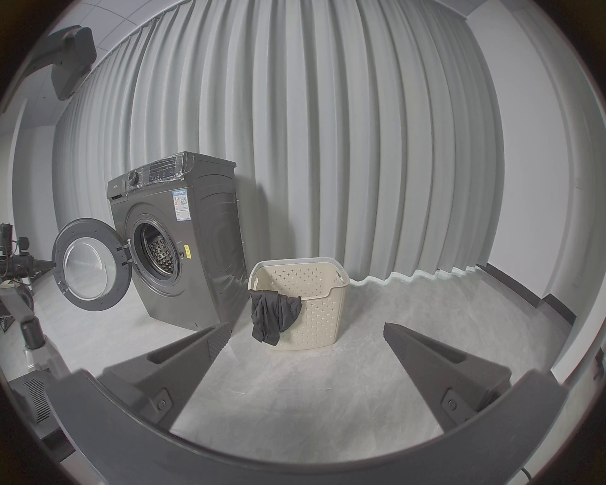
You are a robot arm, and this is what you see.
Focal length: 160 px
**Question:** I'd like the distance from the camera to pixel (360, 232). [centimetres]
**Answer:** ~106.1 cm

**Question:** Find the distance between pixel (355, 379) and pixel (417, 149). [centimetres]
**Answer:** ~132.5 cm

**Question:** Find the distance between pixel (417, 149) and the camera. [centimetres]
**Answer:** ~85.8 cm

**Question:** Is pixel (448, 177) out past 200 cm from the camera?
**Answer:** No

